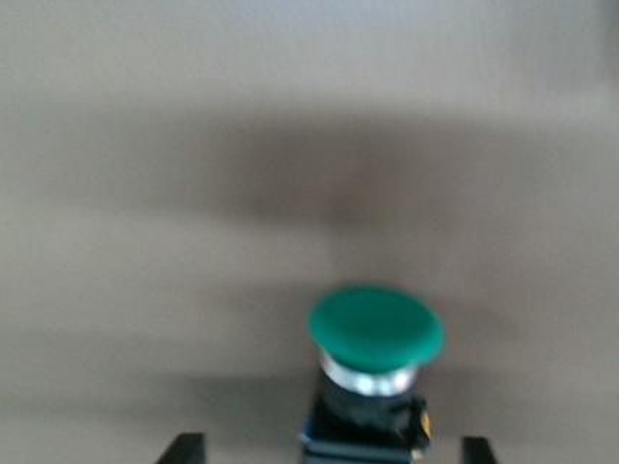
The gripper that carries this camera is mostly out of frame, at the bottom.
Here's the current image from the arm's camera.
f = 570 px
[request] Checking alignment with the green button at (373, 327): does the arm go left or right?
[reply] Right.
